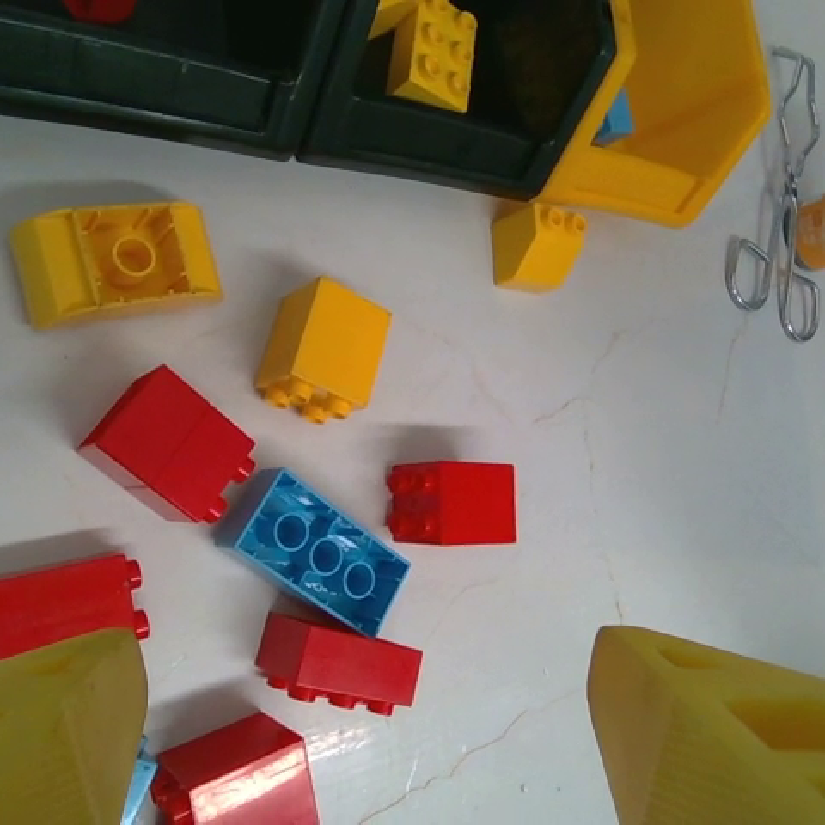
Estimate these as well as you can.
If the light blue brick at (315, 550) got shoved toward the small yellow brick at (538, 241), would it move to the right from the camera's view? Yes.
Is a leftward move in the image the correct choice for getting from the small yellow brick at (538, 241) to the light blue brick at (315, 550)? Yes.
